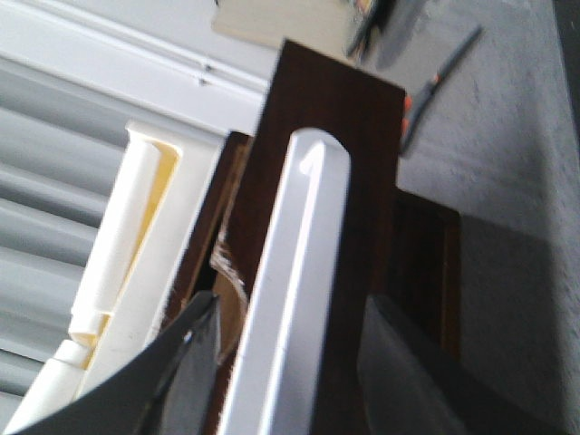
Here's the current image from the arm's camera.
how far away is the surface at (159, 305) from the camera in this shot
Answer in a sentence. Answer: The camera sees the surface at (159, 305) at a depth of 0.290 metres.
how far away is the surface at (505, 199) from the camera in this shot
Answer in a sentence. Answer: The camera sees the surface at (505, 199) at a depth of 0.343 metres.
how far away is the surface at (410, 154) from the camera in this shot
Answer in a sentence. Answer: The camera sees the surface at (410, 154) at a depth of 0.571 metres.
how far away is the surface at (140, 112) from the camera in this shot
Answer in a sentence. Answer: The camera sees the surface at (140, 112) at a depth of 1.058 metres.
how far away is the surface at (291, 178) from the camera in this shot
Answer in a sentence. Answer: The camera sees the surface at (291, 178) at a depth of 0.157 metres.
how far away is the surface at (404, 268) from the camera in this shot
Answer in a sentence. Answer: The camera sees the surface at (404, 268) at a depth of 0.342 metres.
